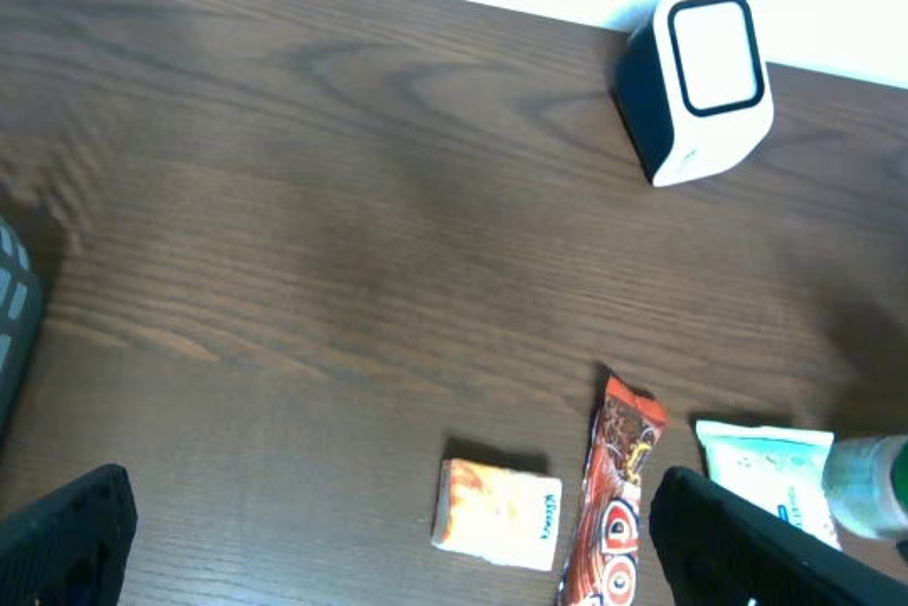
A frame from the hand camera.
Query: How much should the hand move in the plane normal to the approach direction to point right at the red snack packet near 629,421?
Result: right 15.8 cm / down 15.5 cm
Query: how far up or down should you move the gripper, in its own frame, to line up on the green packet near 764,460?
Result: down 18.2 cm
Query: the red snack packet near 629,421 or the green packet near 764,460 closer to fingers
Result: the red snack packet
